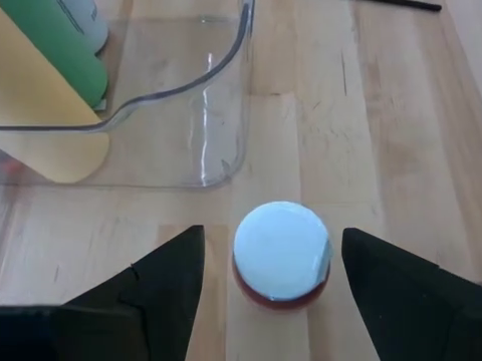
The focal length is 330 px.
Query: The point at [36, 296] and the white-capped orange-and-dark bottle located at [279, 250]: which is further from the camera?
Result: The point at [36, 296] is farther.
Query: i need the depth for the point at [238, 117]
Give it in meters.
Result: The depth is 0.224 meters.
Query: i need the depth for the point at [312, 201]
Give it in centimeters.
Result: It's about 19.6 centimeters away.
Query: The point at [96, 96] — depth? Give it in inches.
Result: Estimated at 9.0 inches.
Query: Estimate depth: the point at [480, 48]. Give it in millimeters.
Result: I'd estimate 224 millimeters.
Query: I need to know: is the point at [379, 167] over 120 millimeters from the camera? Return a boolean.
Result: true
